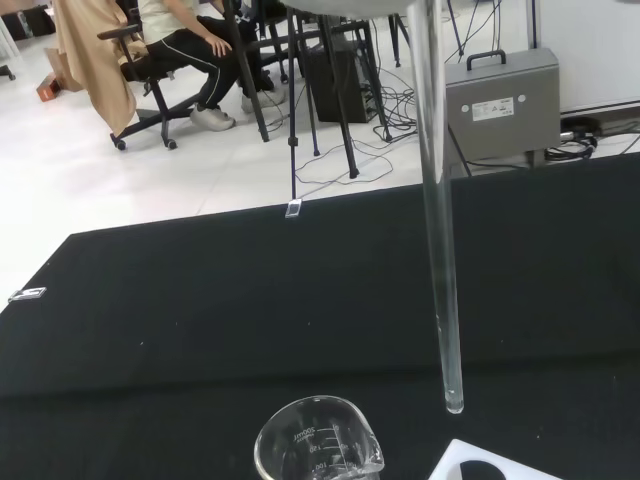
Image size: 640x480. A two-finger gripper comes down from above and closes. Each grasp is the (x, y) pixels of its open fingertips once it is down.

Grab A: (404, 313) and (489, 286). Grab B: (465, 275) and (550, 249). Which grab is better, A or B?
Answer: A

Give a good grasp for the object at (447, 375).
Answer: [[400, 311], [489, 283]]

